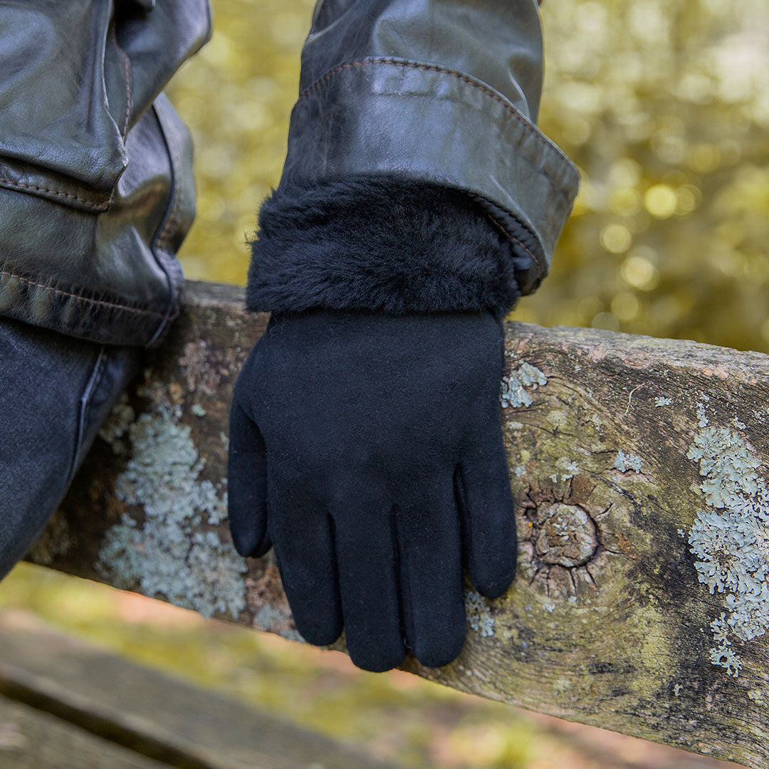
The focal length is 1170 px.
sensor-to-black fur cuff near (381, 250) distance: 0.542 metres
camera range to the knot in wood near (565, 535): 0.572 metres
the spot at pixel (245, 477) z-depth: 0.606 metres
